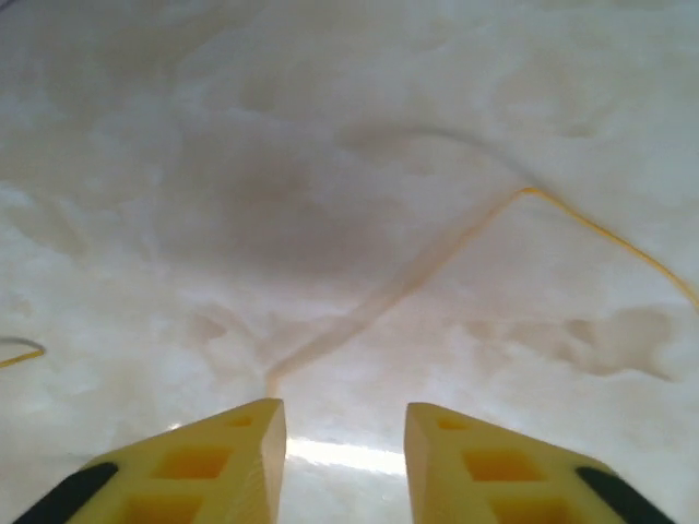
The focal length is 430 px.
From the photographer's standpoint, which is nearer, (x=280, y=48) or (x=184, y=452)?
(x=184, y=452)

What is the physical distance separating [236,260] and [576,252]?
119 millimetres

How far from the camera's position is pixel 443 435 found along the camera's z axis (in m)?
0.07

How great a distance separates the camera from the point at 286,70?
0.14 metres

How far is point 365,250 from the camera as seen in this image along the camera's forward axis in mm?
149

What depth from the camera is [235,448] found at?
0.07 metres

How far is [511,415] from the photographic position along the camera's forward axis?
0.16m

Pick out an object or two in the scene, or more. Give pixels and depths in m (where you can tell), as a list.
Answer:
- pale marble worktop (165, 164): 0.146 m
- thin orange-yellow wire (595, 229)

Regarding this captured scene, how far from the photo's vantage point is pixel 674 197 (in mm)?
148

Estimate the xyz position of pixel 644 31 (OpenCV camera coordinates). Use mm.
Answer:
(101, -79, 142)

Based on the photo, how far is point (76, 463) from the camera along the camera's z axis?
0.16 metres

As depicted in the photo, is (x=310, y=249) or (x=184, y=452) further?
(x=310, y=249)

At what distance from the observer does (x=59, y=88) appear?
5.63 inches

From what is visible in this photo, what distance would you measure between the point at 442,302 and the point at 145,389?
11.1cm

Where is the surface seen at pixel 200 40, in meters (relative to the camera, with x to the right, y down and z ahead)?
(-0.047, -0.075, 0.142)

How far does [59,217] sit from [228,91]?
0.240 feet

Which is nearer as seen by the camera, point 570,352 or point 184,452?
point 184,452

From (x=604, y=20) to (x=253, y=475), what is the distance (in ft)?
0.56
